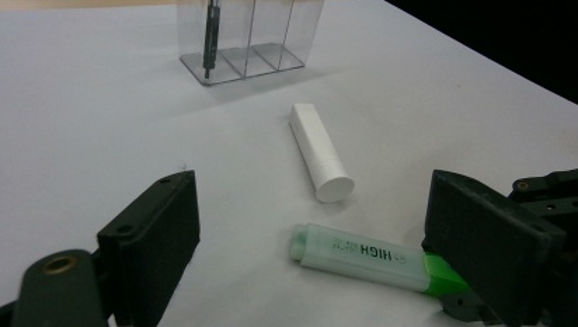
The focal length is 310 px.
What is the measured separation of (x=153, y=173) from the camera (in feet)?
0.66

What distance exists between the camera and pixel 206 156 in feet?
0.72

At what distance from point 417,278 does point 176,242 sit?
5.72 inches

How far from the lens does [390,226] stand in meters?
0.21

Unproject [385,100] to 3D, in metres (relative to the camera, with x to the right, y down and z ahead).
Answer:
(0.105, -0.069, 0.332)

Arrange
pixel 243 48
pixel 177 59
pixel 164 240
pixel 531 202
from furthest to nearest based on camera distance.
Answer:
pixel 177 59 → pixel 243 48 → pixel 531 202 → pixel 164 240

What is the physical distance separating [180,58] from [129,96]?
0.07 metres

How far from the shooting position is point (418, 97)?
0.35m

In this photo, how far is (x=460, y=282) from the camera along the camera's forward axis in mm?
172

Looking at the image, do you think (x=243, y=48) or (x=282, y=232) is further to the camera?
(x=243, y=48)

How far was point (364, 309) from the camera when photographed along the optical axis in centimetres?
16.6

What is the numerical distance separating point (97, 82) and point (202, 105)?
0.09 m

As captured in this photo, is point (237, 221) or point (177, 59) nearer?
point (237, 221)

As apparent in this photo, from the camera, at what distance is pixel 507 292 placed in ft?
0.23

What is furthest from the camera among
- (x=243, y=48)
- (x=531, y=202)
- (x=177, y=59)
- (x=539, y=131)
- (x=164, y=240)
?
(x=539, y=131)

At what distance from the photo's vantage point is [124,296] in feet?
0.22

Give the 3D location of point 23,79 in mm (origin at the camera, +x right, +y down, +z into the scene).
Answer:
(-206, -65, 235)

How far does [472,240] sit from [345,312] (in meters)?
0.10

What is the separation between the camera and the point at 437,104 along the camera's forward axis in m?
0.35

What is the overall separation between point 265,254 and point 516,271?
13.0cm

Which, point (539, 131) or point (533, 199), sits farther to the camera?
point (539, 131)

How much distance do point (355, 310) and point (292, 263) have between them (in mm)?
43

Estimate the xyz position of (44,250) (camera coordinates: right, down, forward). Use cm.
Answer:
(-12.3, 4.4, 15.2)
